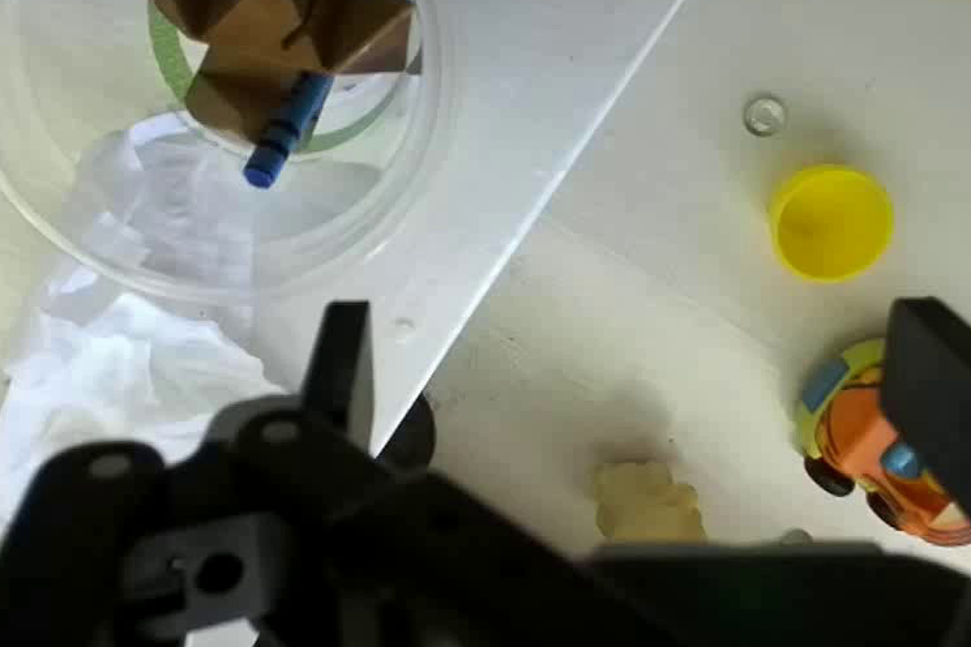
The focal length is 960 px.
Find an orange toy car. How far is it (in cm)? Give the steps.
Pixel: (867, 457)
Edge pixels: (823, 360), (909, 535)
Apparent span = √((909 − 823)² + (535 − 360)²) = 195 px
True span ≈ 10.2 cm
Depth = focal length × true span ÷ apparent span = 960 × 10.2 ÷ 195 = 50.2 cm
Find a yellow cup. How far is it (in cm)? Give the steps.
Pixel: (830, 226)
Edge pixels: (769, 223), (894, 223)
Apparent span = 894 − 769 = 125 px
True span ≈ 6.3 cm
Depth = focal length × true span ÷ apparent span = 960 × 6.3 ÷ 125 = 48.4 cm
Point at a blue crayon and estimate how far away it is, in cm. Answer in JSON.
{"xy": [286, 133], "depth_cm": 23.6}
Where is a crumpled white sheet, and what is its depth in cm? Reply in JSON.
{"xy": [114, 385], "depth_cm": 31.2}
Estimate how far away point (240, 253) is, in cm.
30.3
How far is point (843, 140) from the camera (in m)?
0.511
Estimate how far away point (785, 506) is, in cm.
57.1
